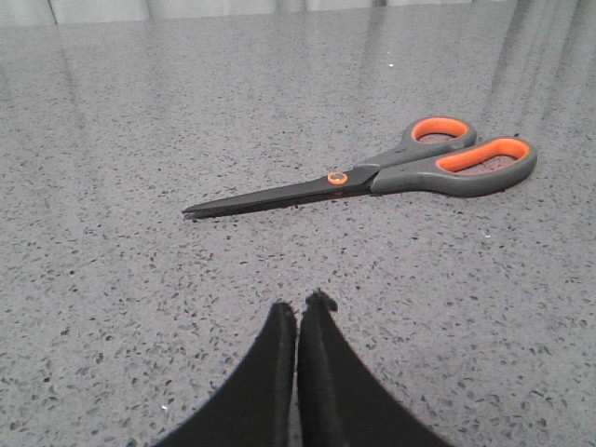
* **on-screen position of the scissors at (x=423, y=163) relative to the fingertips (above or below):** above
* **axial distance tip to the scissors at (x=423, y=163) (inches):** 6
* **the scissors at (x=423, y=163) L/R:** right
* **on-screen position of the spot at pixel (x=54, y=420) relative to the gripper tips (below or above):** below
